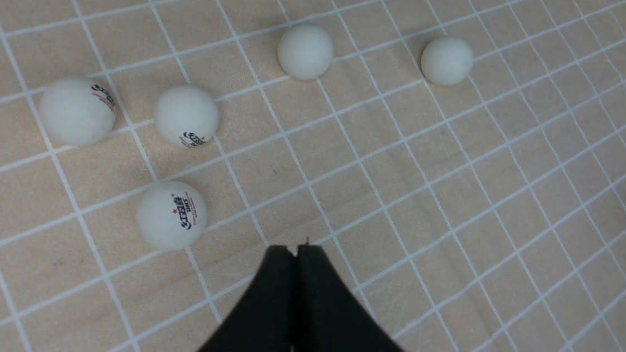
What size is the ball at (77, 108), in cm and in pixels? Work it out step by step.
True size ~ 3.9 cm
Edge pixels: (77, 76), (77, 145)
Size in pixels = 145 - 76 = 69 px
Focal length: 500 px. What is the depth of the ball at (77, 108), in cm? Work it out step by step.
Distance = focal length * true size / size in pixels = 500 * 3.9 / 69 = 28.3 cm
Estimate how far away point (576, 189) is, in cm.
46.1
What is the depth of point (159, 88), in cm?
33.6
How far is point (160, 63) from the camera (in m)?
0.343
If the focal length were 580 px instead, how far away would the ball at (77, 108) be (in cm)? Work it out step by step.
Distance = focal length * true size / size in pixels = 580 * 3.9 / 69 = 32.8 cm
